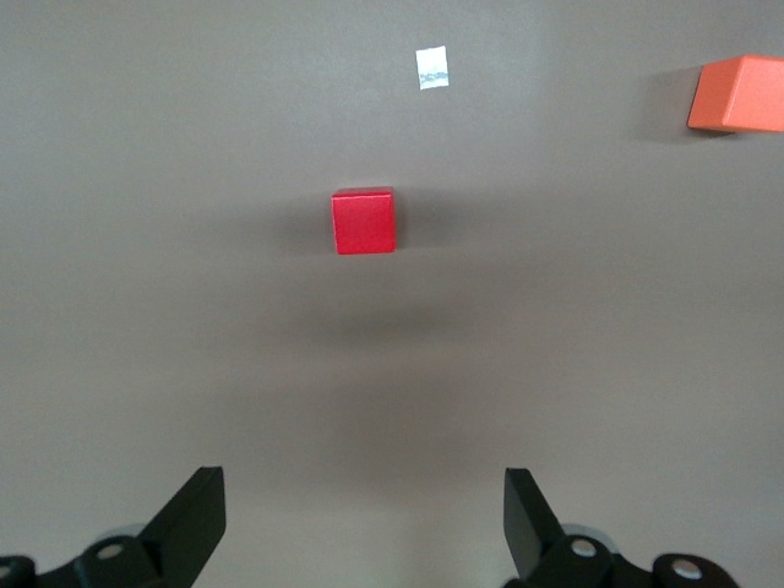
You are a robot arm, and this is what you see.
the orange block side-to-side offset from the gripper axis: right 26.6 centimetres
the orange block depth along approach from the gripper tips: 20.6 centimetres
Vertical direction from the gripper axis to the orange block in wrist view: up
